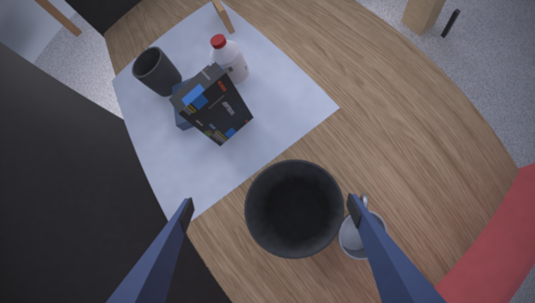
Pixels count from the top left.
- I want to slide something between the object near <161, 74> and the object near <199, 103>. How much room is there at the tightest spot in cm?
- 16.7 cm
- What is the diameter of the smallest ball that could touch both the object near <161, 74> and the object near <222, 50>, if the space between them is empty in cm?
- 12.0 cm
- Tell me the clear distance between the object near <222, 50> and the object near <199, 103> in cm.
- 5.3 cm
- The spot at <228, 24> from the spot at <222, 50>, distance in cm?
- 18.6 cm
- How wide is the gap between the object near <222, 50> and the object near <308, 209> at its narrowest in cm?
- 23.9 cm
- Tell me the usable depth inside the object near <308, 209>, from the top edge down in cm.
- 14.5 cm
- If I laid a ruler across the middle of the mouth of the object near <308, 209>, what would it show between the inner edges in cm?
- 12.6 cm
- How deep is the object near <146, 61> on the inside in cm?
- 10.3 cm
